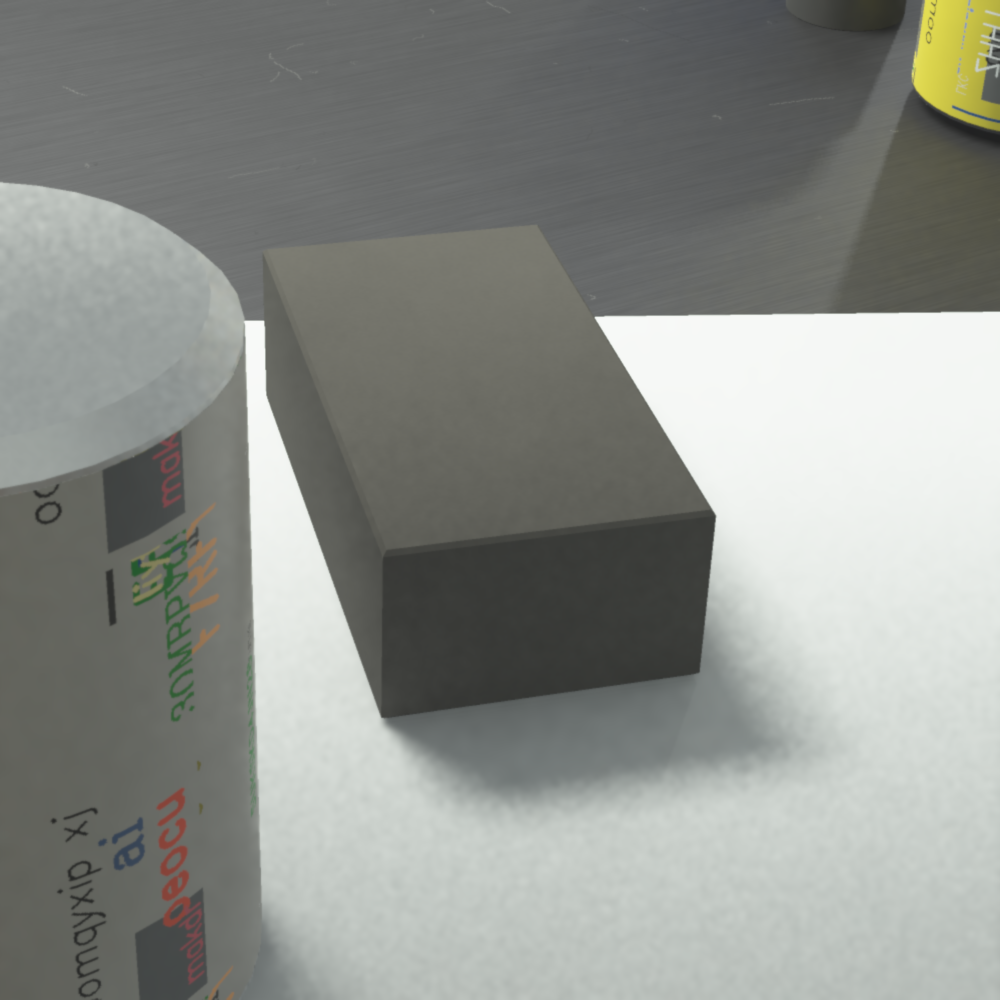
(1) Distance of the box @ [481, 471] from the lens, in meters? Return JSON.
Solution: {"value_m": 0.391}
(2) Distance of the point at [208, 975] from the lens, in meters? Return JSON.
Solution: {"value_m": 0.316}
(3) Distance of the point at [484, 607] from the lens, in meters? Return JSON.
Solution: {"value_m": 0.381}
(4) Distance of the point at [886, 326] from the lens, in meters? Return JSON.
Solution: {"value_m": 0.509}
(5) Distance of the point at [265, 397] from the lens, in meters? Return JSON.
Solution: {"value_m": 0.475}
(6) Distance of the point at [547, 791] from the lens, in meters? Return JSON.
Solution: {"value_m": 0.376}
